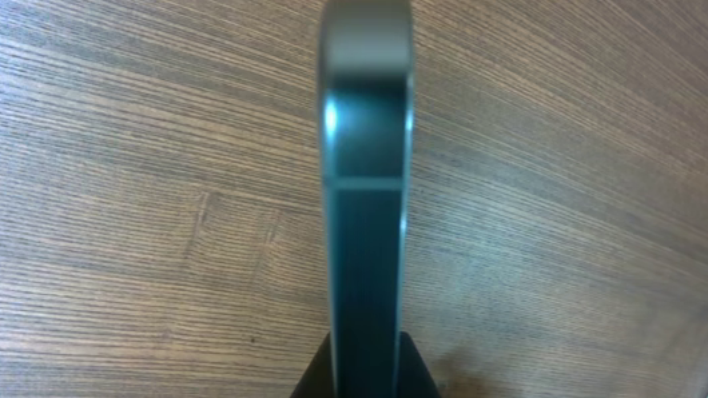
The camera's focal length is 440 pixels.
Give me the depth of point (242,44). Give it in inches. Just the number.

8.2

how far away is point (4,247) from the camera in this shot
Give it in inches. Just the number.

7.7

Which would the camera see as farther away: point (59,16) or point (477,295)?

point (477,295)

